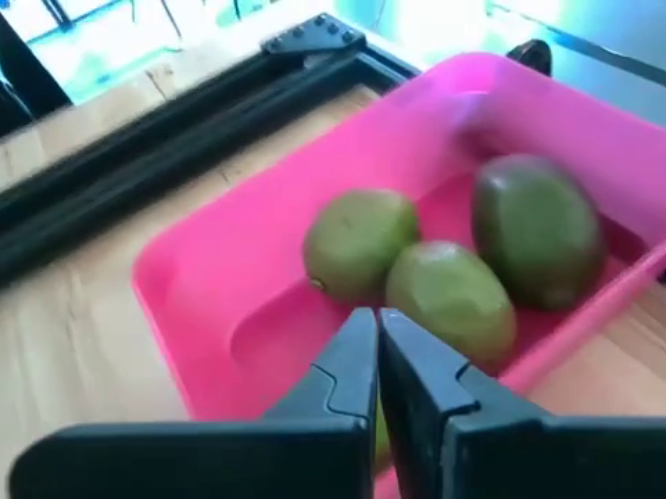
What's the spatial distance between point <393, 386> and the pink bin @ <188, 300>? Tell me briefly. About 13.1 cm, straight-line.
depth from camera for the pink bin @ <188, 300>
Answer in a sentence. It's about 19.2 cm away.
Find the depth of point <196, 250>. Tell me briefly. Estimated at 18.9 cm.
